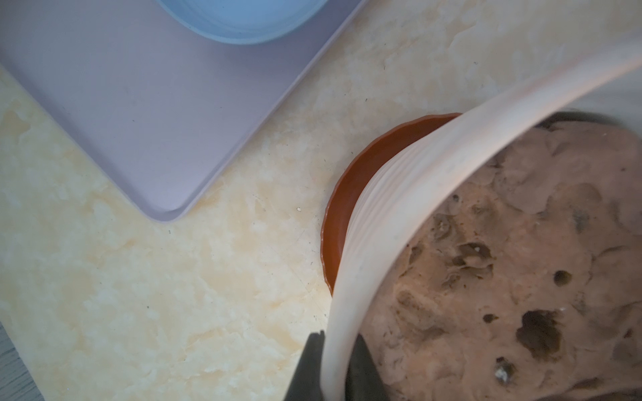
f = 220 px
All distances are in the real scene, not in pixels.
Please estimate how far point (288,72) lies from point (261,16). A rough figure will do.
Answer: 4 centimetres
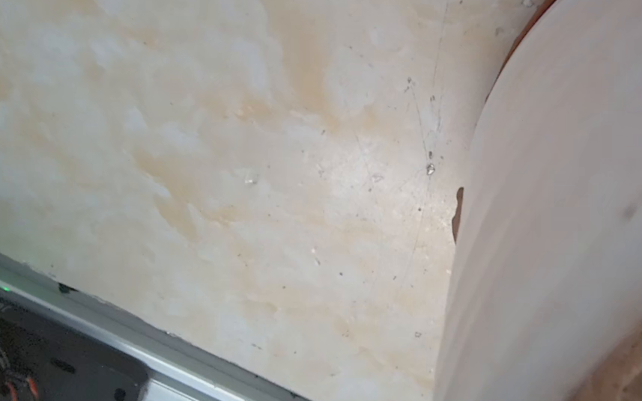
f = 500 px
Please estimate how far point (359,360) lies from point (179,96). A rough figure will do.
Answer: 16 centimetres
